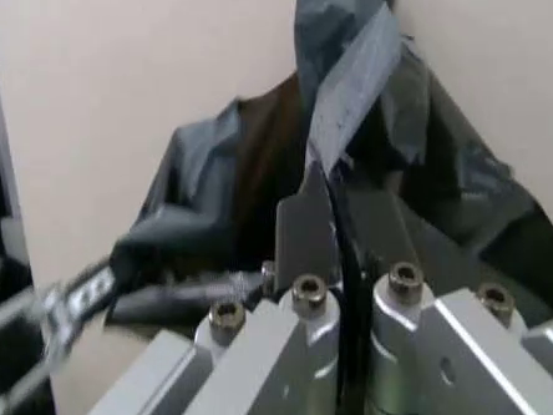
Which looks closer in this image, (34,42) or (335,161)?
(335,161)

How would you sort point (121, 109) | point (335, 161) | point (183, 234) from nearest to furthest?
1. point (335, 161)
2. point (183, 234)
3. point (121, 109)

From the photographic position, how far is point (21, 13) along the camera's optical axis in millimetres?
584

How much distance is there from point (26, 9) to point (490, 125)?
24.29 inches

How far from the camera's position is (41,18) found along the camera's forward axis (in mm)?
563

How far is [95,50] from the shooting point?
0.518 meters

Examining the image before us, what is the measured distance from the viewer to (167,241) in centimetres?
26.7

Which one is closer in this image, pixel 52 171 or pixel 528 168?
pixel 528 168

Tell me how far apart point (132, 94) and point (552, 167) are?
1.437 ft

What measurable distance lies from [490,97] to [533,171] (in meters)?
0.051

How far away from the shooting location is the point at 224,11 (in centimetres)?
40.7

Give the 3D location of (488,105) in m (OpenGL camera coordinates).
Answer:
(0.160, 0.058, -0.298)

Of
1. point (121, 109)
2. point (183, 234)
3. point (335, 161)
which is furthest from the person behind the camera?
point (121, 109)

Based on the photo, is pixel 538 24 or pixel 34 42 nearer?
pixel 538 24

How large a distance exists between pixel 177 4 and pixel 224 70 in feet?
0.275

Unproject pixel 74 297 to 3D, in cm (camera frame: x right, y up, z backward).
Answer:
(-12.5, -4.1, -25.4)

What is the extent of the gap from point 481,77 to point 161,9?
0.337 meters

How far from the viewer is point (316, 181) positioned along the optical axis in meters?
0.122

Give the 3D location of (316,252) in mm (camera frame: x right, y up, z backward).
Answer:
(10, -8, -98)

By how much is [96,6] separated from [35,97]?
175 millimetres

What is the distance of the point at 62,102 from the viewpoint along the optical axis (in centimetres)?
56.8

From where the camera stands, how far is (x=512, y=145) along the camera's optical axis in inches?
11.64

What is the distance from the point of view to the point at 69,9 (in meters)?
0.532
